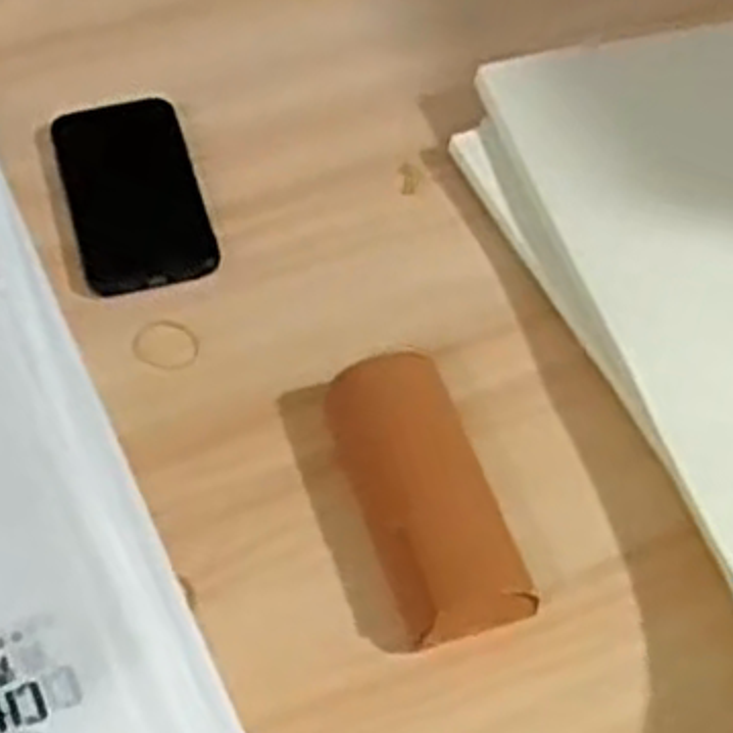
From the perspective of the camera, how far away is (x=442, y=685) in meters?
0.621

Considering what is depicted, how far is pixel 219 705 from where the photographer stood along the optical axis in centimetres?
60.6

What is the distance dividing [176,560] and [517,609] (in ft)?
0.564

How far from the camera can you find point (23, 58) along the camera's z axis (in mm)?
883

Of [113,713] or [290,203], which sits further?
[290,203]

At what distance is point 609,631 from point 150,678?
22.1 centimetres

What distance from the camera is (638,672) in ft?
2.056

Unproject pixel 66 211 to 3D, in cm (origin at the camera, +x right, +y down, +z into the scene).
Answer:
(-17.5, -8.9, 80.5)

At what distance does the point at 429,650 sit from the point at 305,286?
0.788ft

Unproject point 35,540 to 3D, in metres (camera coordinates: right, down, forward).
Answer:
(-0.158, 0.084, 0.644)

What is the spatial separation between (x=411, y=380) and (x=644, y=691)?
196mm

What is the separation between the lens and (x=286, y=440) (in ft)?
2.332

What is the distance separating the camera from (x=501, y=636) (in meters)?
0.640

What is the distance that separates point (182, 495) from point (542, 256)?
0.248 metres

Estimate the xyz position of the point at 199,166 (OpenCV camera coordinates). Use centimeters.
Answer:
(-10.1, -11.9, 83.0)

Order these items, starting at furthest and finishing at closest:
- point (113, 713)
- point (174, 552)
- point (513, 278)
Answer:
point (513, 278) > point (174, 552) > point (113, 713)

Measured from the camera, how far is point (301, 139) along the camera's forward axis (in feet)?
2.789

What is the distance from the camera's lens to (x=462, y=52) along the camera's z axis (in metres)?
0.886

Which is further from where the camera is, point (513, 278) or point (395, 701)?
point (513, 278)

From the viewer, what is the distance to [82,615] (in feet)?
2.031

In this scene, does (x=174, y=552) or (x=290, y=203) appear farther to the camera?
(x=290, y=203)

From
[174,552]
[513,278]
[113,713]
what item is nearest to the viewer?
[113,713]

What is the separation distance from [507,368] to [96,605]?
25.7 centimetres
